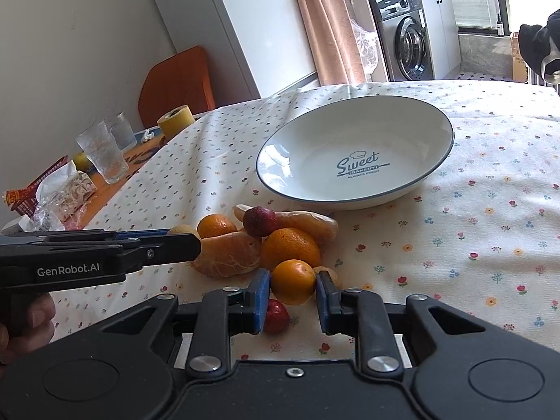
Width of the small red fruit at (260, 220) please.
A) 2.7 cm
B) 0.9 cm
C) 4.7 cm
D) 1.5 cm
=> A
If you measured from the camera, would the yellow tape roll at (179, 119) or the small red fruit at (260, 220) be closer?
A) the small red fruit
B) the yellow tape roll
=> A
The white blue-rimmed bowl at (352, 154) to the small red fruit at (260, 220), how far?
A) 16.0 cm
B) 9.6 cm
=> A
